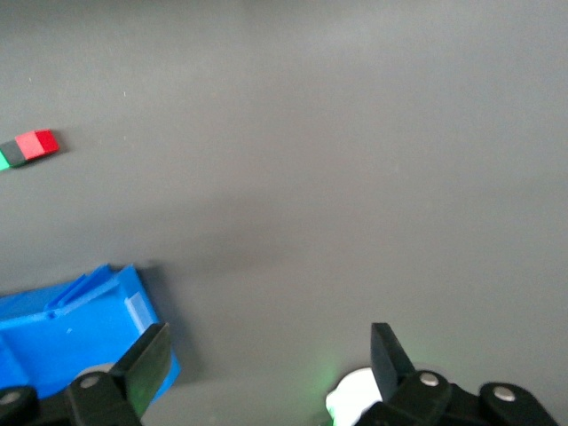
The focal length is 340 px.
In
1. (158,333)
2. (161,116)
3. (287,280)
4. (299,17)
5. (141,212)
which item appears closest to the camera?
(158,333)

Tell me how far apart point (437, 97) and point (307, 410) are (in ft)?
2.296

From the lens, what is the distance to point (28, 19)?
1.656 ft

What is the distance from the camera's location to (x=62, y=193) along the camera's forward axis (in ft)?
1.968

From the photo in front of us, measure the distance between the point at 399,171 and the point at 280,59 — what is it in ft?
0.866

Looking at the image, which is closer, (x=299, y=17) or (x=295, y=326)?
(x=299, y=17)

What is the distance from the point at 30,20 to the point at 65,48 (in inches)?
2.18

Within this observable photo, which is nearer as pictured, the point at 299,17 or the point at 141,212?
the point at 299,17

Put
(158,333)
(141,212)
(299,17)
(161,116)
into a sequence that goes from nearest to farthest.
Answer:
1. (158,333)
2. (299,17)
3. (161,116)
4. (141,212)

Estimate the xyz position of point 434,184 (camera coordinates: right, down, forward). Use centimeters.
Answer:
(25.2, -5.1, 58.2)

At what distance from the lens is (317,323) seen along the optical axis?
27.10 inches

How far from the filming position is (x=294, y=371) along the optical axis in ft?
2.411

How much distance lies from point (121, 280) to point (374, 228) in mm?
450

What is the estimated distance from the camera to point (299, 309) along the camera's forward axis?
2.221 feet

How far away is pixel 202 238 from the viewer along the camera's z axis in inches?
24.63

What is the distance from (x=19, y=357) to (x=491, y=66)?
40.43 inches

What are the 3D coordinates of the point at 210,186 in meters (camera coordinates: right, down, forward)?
(-0.130, -0.047, 0.591)

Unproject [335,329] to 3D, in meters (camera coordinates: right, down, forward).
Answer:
(0.098, 0.233, 0.693)

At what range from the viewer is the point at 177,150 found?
0.569 meters

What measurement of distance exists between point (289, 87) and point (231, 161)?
15.3 cm

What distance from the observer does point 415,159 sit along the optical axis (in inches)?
22.37

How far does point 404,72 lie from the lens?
1.712 feet
